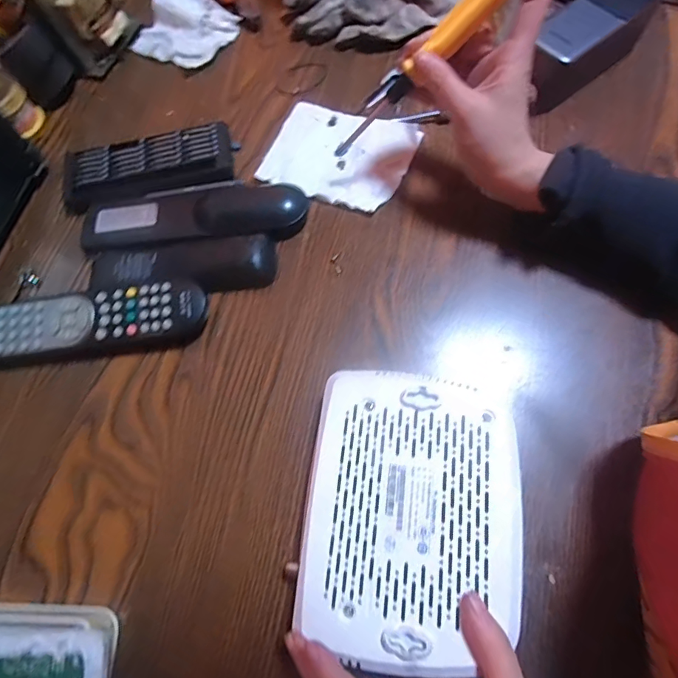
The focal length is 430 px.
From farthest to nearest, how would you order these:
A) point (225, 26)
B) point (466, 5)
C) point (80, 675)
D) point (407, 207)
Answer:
point (225, 26) > point (407, 207) > point (466, 5) > point (80, 675)

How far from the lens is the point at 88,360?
0.344 m

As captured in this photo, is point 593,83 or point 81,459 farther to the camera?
point 593,83

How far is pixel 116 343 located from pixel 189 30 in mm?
363

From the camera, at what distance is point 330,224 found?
1.254 feet

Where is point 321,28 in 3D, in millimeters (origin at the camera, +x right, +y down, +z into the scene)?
(-18, -320, 447)

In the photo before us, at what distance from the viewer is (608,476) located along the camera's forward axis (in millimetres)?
299

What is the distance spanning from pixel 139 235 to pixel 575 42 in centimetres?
41.0

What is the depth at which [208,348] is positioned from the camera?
0.346 metres

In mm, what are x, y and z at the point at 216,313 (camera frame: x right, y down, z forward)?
(-101, -21, 356)

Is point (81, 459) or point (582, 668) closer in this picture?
point (582, 668)

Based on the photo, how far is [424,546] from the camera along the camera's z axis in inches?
10.06

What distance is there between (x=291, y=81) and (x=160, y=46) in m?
0.150

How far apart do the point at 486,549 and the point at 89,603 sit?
0.823ft

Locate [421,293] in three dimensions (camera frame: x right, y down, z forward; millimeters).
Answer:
(67, -37, 353)

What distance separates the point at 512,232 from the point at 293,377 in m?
0.219

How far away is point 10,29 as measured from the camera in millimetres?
394

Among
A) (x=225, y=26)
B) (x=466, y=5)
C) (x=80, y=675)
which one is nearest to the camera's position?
(x=80, y=675)

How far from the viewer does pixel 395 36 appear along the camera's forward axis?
0.439 m

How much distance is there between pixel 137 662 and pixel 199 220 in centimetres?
31.1

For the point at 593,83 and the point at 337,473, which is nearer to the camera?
the point at 337,473

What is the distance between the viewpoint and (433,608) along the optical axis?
0.244 metres

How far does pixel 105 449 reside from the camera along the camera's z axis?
31.5 centimetres
